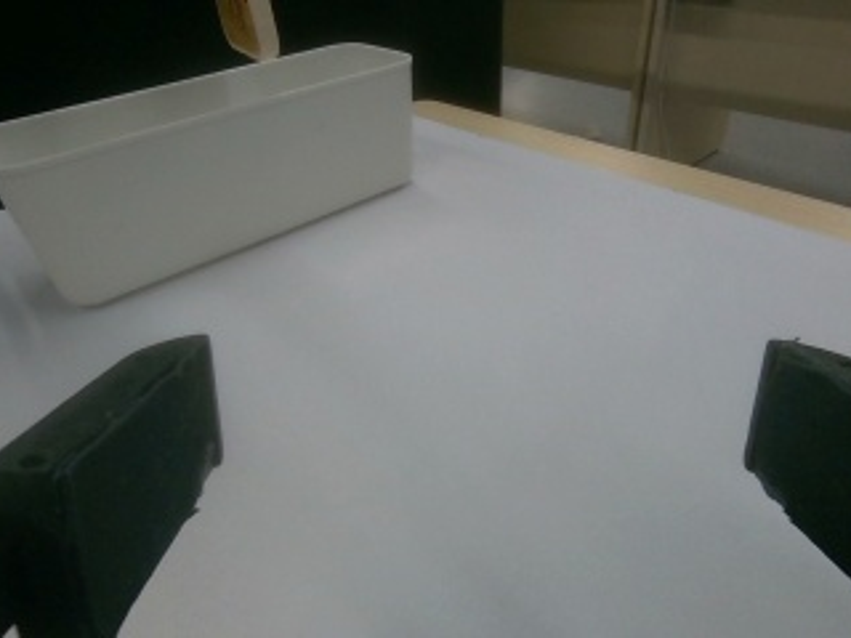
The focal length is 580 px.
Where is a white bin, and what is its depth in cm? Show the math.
Location: (211, 160)
Edges: (17, 220), (410, 129)
Apparent size = √((410 − 17)² + (220 − 129)²) = 403 px
True size ≈ 26.0 cm
Distance = focal length × true size / apparent size = 580 × 26.0 / 403 = 37.4 cm
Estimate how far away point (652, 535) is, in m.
0.210
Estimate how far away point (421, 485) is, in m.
0.235
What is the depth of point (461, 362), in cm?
29.3
